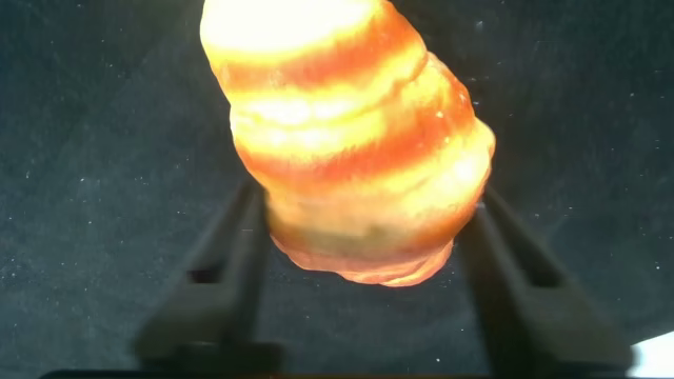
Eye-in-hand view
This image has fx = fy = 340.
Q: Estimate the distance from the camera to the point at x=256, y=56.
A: about 74 mm
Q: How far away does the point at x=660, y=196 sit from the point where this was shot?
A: about 164 mm
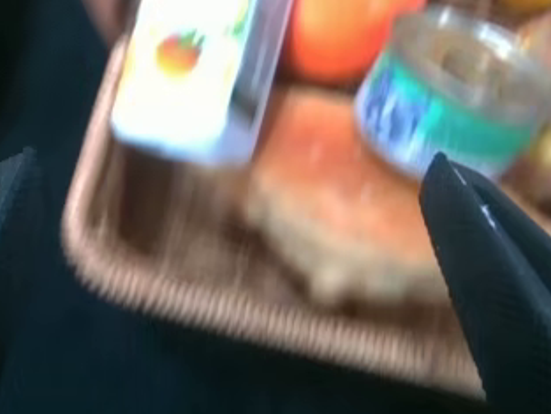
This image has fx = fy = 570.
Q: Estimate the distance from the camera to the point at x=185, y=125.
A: about 182 mm
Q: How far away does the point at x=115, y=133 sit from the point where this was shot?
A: about 199 mm
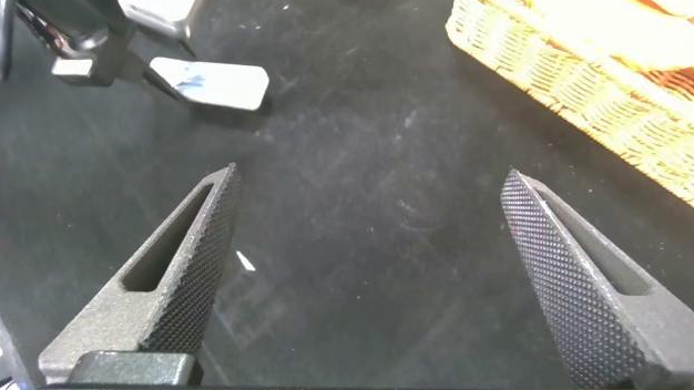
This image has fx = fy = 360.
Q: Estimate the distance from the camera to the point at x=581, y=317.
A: about 84 mm
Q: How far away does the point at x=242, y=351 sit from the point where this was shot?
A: about 269 mm
